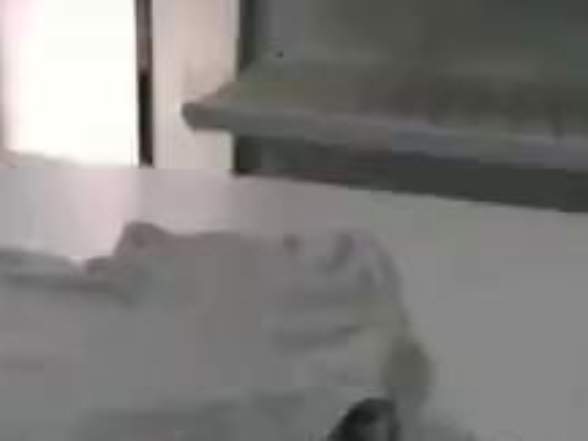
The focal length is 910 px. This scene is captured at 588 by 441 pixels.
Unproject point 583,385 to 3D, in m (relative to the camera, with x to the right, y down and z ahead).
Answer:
(0.148, 0.084, 0.444)

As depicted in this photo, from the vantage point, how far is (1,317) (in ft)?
1.630

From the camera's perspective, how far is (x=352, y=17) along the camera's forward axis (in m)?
1.611

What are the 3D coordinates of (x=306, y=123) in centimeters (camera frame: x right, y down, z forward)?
(2.0, -13.2, 128.0)

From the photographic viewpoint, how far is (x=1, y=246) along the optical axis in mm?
592

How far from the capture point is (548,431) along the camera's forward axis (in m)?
0.402

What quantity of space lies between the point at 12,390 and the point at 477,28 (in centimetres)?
129.1

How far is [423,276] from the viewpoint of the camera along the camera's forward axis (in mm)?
573

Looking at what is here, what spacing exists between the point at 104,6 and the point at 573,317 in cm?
161.4

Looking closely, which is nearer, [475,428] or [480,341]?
[475,428]

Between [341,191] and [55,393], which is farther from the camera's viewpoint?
[341,191]

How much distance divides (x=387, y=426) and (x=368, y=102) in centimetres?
101.2

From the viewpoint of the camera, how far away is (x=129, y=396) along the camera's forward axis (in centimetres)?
41.4

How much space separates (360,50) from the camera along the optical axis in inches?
63.90

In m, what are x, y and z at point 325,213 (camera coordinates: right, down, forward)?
(0.025, -0.004, 0.686)

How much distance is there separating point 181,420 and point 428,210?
370 millimetres

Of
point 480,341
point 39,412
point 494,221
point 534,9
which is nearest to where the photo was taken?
point 39,412

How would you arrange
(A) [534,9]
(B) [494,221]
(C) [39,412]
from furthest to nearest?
(A) [534,9] → (B) [494,221] → (C) [39,412]

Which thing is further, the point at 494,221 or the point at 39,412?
the point at 494,221

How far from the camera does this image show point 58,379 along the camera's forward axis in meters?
0.429

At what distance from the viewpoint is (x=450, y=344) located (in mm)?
483

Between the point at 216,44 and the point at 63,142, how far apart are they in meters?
0.454

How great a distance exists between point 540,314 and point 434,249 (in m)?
0.114
